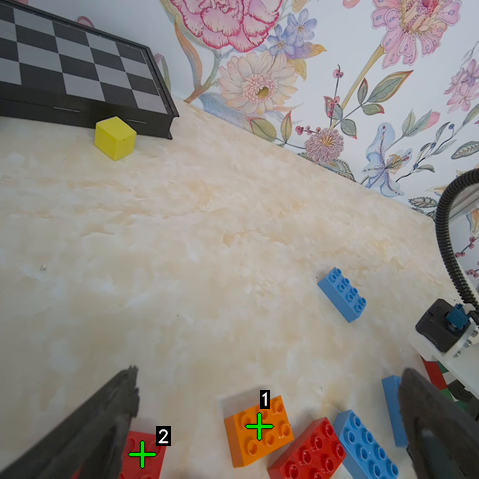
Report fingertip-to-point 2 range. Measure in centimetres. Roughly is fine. 13 cm
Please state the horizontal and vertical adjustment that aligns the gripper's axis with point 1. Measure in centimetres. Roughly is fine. 1 cm to the left, 13 cm down
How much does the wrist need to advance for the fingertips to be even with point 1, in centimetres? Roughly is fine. 6 cm
